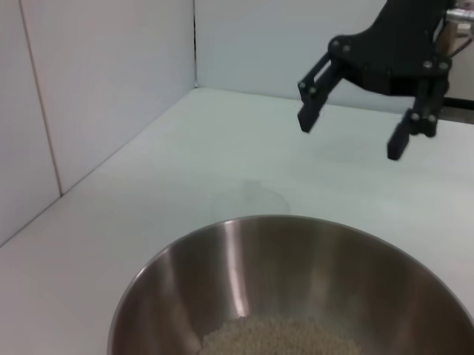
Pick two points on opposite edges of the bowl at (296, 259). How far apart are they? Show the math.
Actual size ≈ 21.7 cm
Edge pixels: (129, 285), (445, 285)
Apparent size = 445 - 129 = 316 px
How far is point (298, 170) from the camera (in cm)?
59.8
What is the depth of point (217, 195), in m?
0.546
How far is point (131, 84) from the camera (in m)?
0.637
